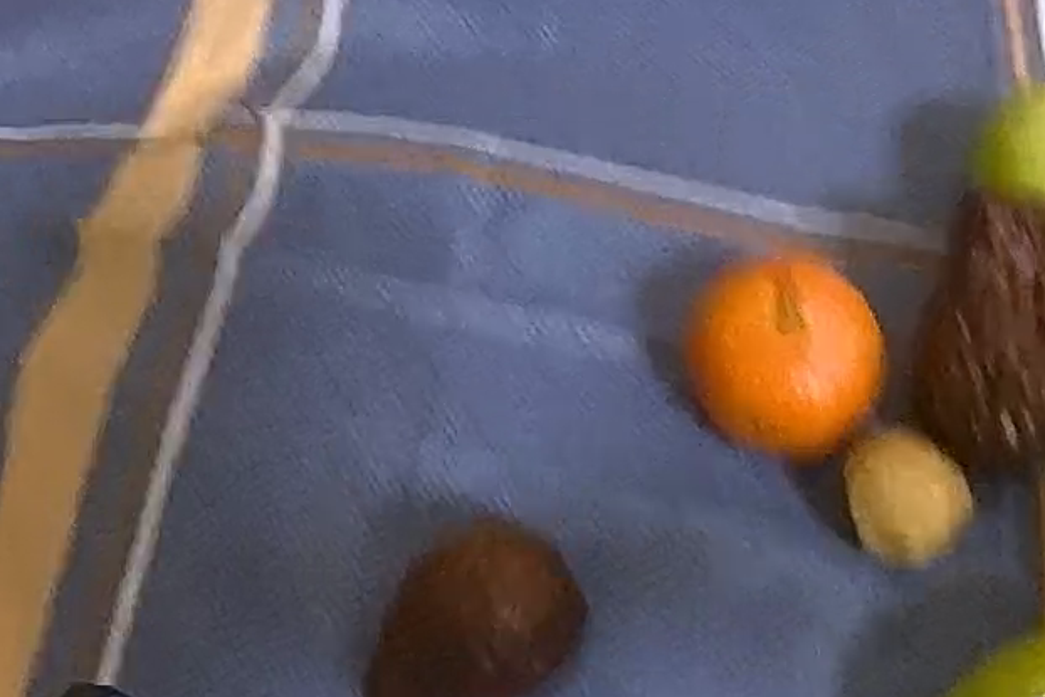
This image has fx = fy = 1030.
If this photo were flipped horizontally, left to right, would the orange at 780,348 be on the left or right side of the dark brown scaly fruit at 489,613? Answer in JSON. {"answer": "left"}
If tape were laid horizontally from the left edge of the picture, which would it reach using less tape, the orange at 780,348 or the dark brown scaly fruit at 489,613? Answer in JSON. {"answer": "the dark brown scaly fruit"}
